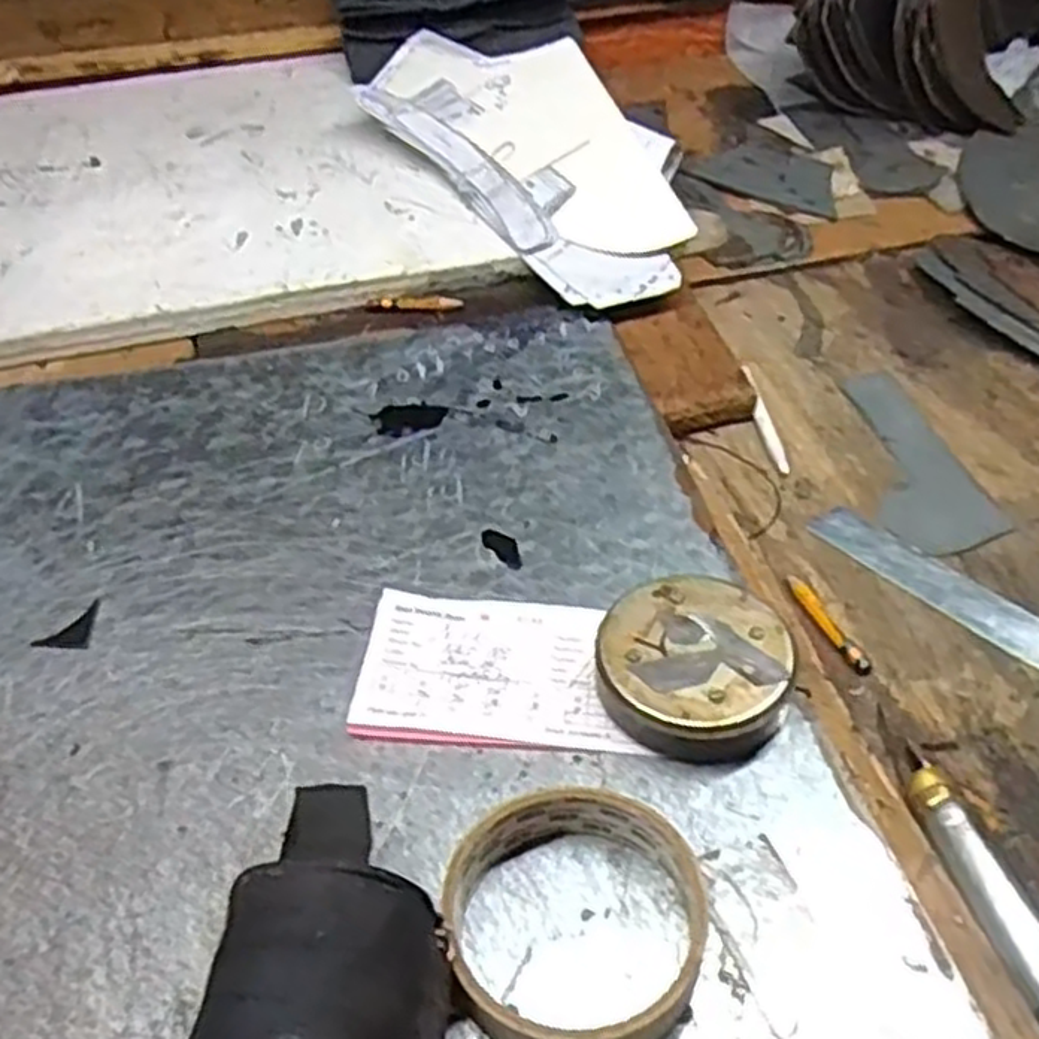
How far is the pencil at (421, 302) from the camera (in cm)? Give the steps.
Opposite edges: (367, 303), (463, 303)
Physical size parallel to the image plane ≈ 5.8 cm
Size in the image = 463 − 367 = 96 px
Focal length ≈ 990 px
Depth = focal length × physical size / size in the image = 990 × 5.8 / 96 = 59.8 cm
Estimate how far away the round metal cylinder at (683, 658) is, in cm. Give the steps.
Opposite edges: (595, 668), (796, 668)
Physical size parallel to the image plane ≈ 8.0 cm
Size in the image = 796 − 595 = 201 px
Depth = focal length × physical size / size in the image = 990 × 8.0 / 201 = 39.4 cm
